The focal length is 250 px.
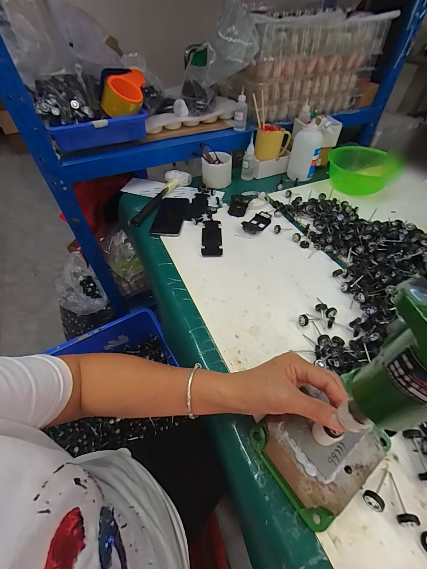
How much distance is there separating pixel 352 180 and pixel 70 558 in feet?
3.098

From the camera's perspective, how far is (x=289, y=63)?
0.701 metres

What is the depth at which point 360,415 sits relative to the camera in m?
0.213

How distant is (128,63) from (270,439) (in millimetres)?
976

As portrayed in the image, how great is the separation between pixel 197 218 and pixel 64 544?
1.898ft

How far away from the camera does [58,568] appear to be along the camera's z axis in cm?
17.1

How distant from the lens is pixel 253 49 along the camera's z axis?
2.140 feet

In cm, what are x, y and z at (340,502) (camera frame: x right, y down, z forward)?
(13.4, 23.1, 26.3)

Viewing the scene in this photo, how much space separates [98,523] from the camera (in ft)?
0.710

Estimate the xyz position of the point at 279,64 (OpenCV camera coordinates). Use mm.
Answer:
(184, -616, 696)

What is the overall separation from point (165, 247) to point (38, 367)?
360 millimetres

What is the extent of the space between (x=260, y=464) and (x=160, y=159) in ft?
2.451

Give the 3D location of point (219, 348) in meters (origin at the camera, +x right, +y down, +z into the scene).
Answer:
(0.010, 0.106, 0.414)

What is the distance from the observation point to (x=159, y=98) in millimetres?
755

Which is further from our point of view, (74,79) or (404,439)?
(74,79)

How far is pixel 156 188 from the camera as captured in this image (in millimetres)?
749

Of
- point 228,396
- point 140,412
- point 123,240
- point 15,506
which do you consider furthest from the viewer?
point 123,240

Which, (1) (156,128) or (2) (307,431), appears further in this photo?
(1) (156,128)

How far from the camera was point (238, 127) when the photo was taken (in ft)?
2.568

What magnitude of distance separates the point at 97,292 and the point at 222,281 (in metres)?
0.923

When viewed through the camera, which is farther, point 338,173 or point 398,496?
point 338,173

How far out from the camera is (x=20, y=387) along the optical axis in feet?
0.776

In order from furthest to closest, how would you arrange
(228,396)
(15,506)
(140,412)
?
1. (140,412)
2. (228,396)
3. (15,506)
